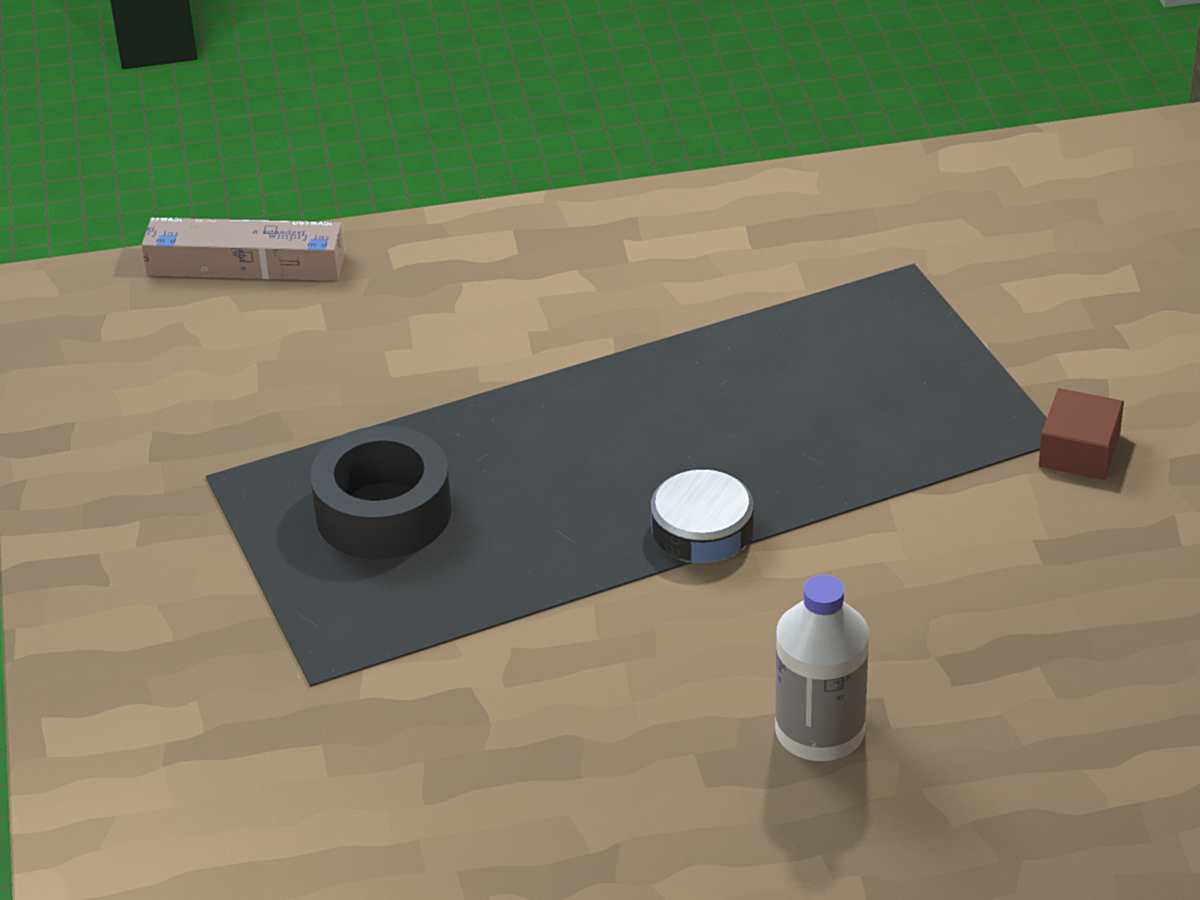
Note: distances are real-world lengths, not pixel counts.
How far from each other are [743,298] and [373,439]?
0.407 m

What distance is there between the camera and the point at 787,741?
7.253 feet

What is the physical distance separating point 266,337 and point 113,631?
0.387m

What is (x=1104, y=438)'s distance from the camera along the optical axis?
95.21 inches

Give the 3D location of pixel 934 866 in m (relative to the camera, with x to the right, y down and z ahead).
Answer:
(0.247, 0.308, 2.125)

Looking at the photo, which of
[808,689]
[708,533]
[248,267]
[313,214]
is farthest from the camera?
[313,214]

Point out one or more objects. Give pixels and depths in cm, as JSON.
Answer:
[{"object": "can", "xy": [702, 516], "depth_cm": 236.4}, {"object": "box", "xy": [243, 249], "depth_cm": 266.3}]

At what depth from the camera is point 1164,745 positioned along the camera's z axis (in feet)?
7.244

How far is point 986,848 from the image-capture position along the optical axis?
2.136 m

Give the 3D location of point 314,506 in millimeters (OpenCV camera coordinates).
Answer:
(-239, 47, 2407)

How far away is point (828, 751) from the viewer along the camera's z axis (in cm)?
220.0

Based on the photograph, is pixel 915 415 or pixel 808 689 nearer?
pixel 808 689

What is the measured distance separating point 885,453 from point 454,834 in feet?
1.799

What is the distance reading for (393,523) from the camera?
236.4cm

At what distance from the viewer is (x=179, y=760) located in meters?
2.229

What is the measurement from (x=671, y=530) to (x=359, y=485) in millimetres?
283

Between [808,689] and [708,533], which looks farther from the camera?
[708,533]

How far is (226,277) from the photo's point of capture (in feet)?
8.814
